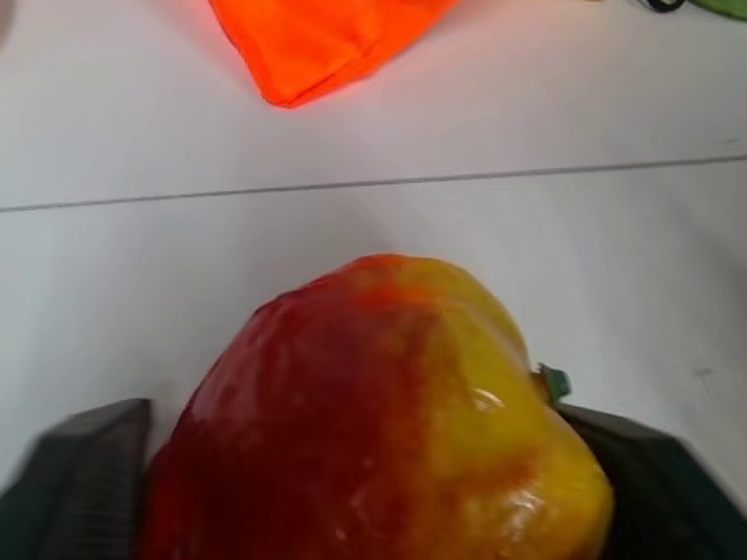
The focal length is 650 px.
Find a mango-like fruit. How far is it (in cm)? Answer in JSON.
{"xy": [375, 500], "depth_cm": 6.7}
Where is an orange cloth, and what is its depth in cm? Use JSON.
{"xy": [310, 38], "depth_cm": 16.4}
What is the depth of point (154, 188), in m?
0.15
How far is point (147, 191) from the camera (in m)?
0.15
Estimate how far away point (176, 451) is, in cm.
8.5
